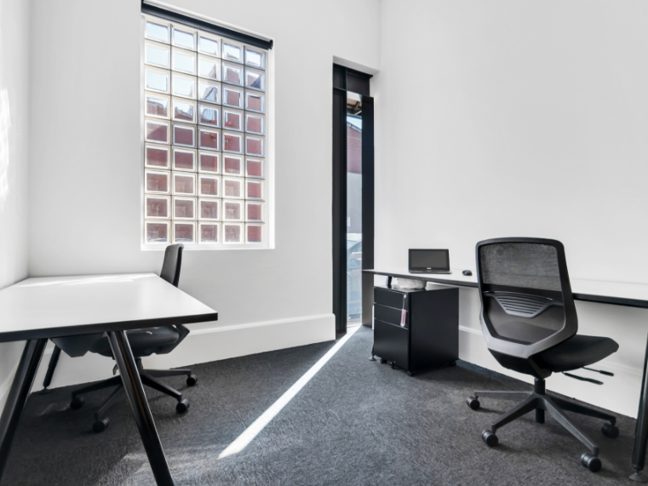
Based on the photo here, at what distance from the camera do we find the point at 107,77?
2623mm

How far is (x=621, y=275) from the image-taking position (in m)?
2.16

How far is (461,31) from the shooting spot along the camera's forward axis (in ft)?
10.1

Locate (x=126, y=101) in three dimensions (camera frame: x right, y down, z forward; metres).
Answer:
(-1.44, -1.03, 2.69)

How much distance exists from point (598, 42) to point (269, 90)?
2456 millimetres

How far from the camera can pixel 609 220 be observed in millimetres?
2210

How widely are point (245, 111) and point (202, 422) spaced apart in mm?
2508

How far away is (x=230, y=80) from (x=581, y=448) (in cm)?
347

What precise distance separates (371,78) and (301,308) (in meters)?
2.64

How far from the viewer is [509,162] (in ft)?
8.98

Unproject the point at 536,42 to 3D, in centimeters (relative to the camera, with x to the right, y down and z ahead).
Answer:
(147, -139, 256)

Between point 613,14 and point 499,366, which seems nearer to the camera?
point 613,14

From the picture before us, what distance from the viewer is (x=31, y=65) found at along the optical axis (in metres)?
2.40

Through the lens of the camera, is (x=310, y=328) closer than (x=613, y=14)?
No

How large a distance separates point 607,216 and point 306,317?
241cm

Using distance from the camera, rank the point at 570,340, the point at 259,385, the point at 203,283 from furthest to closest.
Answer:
the point at 203,283 → the point at 259,385 → the point at 570,340

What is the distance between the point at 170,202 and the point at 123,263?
60cm

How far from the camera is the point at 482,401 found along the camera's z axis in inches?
89.8

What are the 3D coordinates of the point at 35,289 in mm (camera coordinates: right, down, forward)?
(-1347, 218, 1726)

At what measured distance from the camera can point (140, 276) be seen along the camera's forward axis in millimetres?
2407

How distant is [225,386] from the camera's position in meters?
2.47

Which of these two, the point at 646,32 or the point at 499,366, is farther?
the point at 499,366

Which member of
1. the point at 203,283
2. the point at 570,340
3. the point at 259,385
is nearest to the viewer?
the point at 570,340
